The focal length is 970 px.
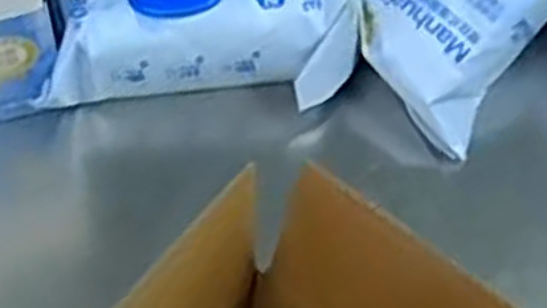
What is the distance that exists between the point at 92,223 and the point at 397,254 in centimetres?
42.3

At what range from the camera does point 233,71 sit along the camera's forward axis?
62.1 centimetres

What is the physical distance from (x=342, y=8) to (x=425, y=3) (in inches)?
2.20

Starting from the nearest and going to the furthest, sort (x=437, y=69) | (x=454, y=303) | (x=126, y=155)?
(x=454, y=303)
(x=437, y=69)
(x=126, y=155)

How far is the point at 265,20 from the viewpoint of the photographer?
0.602 m

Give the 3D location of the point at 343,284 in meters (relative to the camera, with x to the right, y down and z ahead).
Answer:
(0.031, 0.058, 0.437)

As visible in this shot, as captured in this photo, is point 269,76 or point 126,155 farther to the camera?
point 126,155

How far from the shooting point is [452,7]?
613 millimetres

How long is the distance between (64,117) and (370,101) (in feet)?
0.692

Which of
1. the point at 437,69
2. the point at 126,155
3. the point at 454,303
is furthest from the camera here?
the point at 126,155

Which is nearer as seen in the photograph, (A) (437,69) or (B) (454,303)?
(B) (454,303)

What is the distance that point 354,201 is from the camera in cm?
39.4

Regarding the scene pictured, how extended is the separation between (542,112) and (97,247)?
14.64 inches

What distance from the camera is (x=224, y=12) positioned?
59.9cm

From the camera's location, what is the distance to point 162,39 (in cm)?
59.7

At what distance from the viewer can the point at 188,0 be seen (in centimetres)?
59.6

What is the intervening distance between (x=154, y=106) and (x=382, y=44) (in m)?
0.161

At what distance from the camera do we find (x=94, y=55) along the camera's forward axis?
59.4 centimetres

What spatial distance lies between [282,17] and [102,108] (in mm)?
141

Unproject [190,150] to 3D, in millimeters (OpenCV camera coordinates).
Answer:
(-61, -2, 705)

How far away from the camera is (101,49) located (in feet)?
1.945

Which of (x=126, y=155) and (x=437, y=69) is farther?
(x=126, y=155)

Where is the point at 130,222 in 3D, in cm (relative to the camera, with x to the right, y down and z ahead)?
(-11.4, 5.4, 76.8)
